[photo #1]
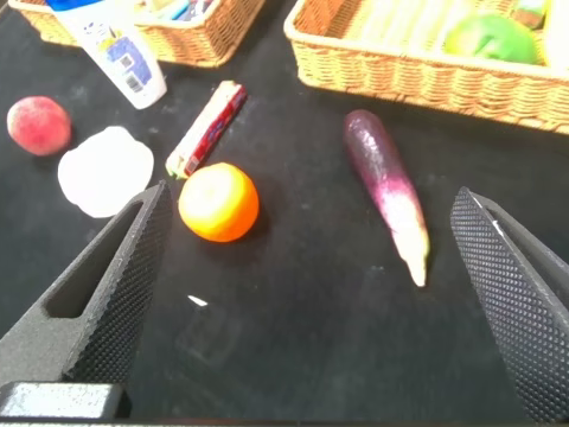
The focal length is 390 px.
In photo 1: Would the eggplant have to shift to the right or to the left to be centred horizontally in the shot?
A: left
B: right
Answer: A
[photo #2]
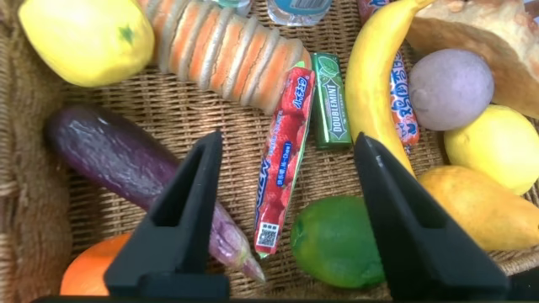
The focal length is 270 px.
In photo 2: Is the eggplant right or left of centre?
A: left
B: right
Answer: A
